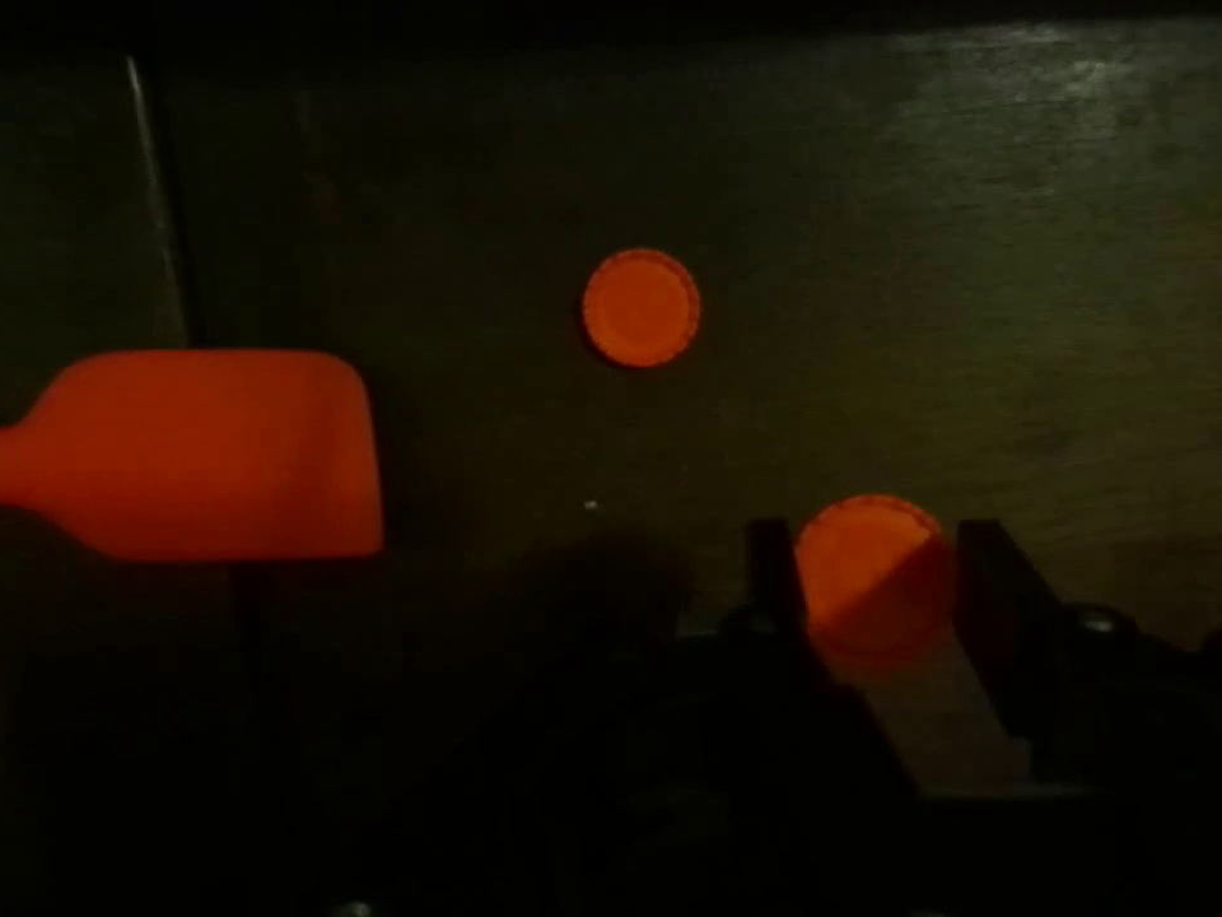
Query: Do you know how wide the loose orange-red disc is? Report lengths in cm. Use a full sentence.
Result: A grasp on the loose orange-red disc requires a jaw opening of about 3.3 cm.
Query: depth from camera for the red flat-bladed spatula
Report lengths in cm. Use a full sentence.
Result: In camera coordinates, the red flat-bladed spatula has a depth of 25.5 cm.
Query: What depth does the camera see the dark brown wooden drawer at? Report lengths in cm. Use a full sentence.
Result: The scene depth at the dark brown wooden drawer is 26.4 cm.
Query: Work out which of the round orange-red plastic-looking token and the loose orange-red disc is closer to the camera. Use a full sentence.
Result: Measured from the camera, the closer of the round orange-red plastic-looking token and the loose orange-red disc is the round orange-red plastic-looking token.
